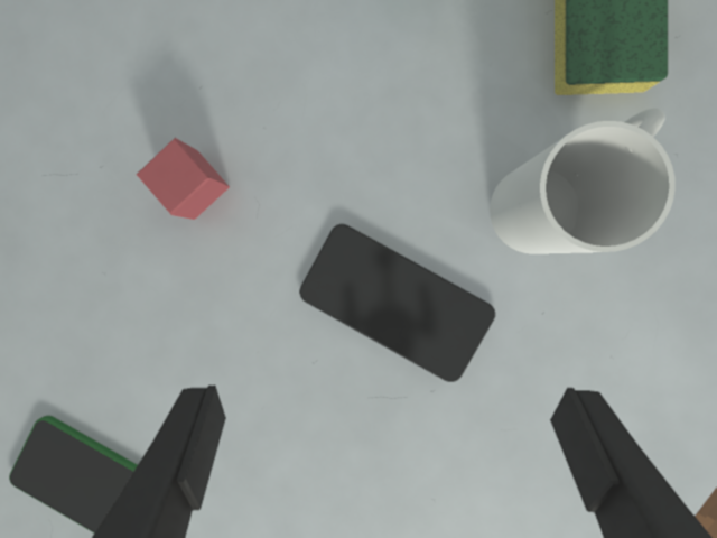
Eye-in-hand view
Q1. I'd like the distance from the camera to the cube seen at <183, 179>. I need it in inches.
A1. 12.1 in

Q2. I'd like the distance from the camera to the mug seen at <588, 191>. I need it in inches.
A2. 12.1 in

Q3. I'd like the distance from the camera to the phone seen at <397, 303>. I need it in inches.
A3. 13.1 in

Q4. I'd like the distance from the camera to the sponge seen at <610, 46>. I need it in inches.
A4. 11.8 in

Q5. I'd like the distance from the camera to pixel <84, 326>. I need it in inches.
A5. 14.1 in

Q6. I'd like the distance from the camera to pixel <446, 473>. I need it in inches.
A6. 13.5 in

